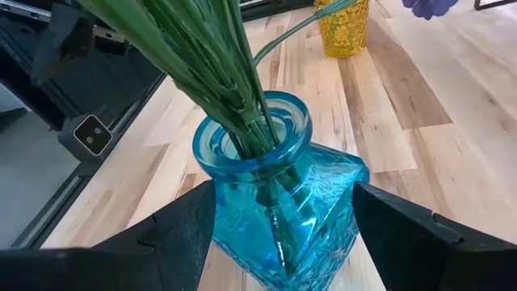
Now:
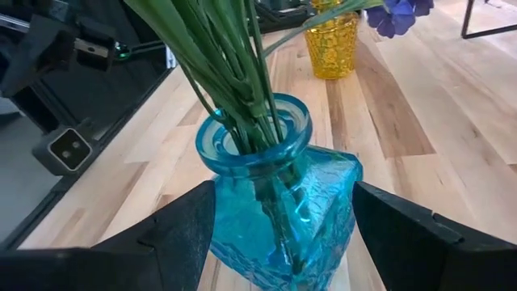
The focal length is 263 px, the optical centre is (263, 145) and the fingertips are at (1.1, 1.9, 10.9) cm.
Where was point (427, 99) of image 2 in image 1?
[442, 72]
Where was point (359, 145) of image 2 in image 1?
[376, 119]
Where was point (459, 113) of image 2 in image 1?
[474, 84]
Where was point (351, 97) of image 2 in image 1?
[365, 73]
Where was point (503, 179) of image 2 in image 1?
out of view
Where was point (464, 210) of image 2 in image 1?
[485, 175]
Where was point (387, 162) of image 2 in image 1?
[405, 133]
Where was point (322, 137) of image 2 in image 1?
[339, 112]
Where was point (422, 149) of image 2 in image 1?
[439, 119]
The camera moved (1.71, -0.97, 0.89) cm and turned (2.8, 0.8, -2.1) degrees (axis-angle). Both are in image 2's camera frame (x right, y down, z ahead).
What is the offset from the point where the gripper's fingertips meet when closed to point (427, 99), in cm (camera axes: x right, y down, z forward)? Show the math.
In image 1: (442, 72)
Lens distortion: small
Corrected for the turn = (442, 72) rotated by (-2.8, -0.8, 2.1) degrees = (437, 93)
Shift in x = 437 - 427 = 10 px
Pixels from centre = 437 - 263 = 174 px
Depth = (focal length · move right - pixels from centre · move ahead) / shift = (263 · 1.71 - 174 · 0.89) / 10 = (449.73 - 154.86) / 10 = 294.87 / 10 = 29.5 cm
Right of the camera ≈ 18.6 cm
Down from the camera ≈ -5.2 cm
Offset = (right, down, depth) - fingertips = (18.6, -5.2, 29.5) - (1.1, 1.9, 10.9) = (17.5, -7.1, 18.6) cm
Would the fingertips close on that exact spot? no
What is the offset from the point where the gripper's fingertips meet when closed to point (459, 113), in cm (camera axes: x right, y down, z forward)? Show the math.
In image 1: (474, 84)
Lens distortion: small
Corrected for the turn = (474, 84) rotated by (-2.8, -0.8, 2.1) degrees = (468, 106)
Shift in x = 468 - 459 = 9 px, too small to triangulate
Estimated depth ≈ 26.1 cm
Right of the camera ≈ 19.7 cm
Down from the camera ≈ -3.2 cm
Offset = (right, down, depth) - fingertips = (19.7, -3.2, 26.1) - (1.1, 1.9, 10.9) = (18.6, -5.1, 15.2) cm
Would the fingertips close on that exact spot? no
